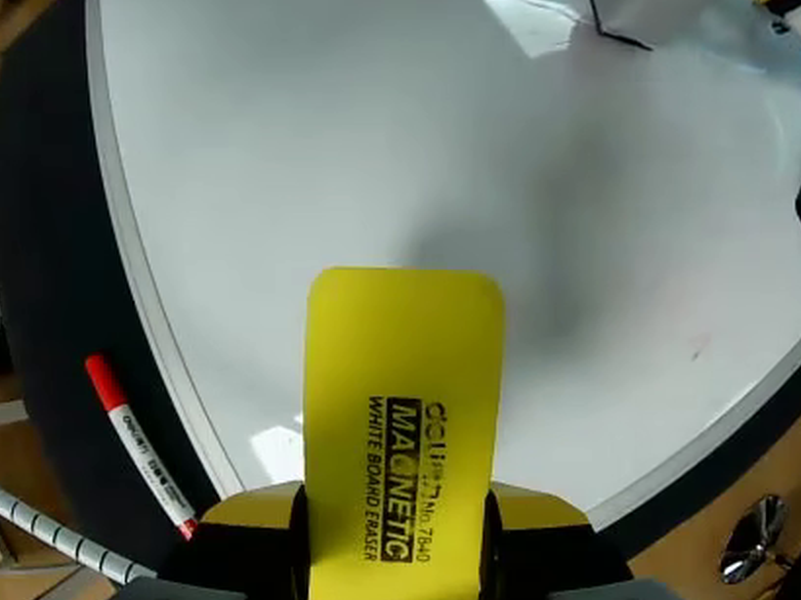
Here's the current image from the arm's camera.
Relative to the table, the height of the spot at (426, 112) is 0.0 centimetres.
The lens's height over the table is 20.2 centimetres.
